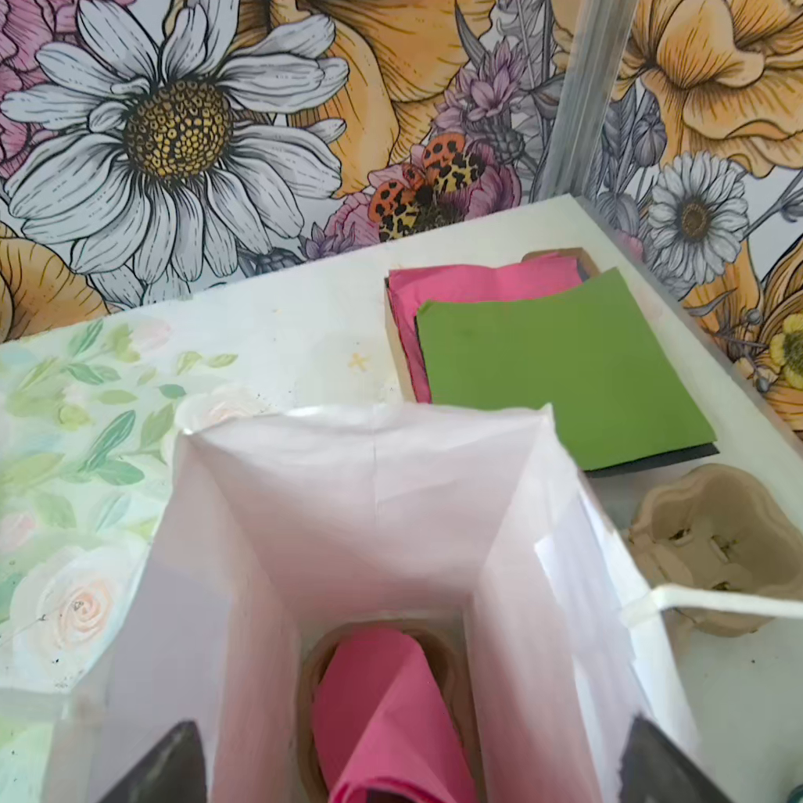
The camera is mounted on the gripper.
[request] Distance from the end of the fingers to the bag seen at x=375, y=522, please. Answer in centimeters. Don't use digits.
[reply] twelve centimetres
